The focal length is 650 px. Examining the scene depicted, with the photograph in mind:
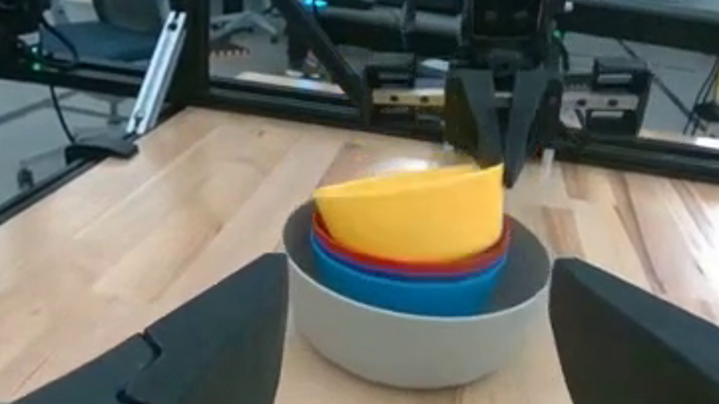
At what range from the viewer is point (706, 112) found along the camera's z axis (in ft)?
3.949

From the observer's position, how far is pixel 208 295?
0.288 feet

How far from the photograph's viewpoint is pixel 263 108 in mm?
751

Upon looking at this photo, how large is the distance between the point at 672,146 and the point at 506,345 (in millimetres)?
498

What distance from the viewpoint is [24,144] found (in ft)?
8.798

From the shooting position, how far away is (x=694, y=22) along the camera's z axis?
95.8 centimetres

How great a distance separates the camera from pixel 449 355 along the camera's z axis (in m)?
0.327

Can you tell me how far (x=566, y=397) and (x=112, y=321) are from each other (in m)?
0.262

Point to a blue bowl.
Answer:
[407, 291]

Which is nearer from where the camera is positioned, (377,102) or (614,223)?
(377,102)

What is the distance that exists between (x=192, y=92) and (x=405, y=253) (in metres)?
0.501

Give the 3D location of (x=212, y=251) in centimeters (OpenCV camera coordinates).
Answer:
(-10.5, 3.5, 46.5)

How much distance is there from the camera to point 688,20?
37.66 inches

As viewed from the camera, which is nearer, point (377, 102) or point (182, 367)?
point (182, 367)

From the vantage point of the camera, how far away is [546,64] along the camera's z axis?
41.6 cm

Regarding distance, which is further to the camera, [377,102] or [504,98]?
[377,102]

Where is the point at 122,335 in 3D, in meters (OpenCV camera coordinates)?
(-0.134, 0.075, 0.372)

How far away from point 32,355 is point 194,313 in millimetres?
317
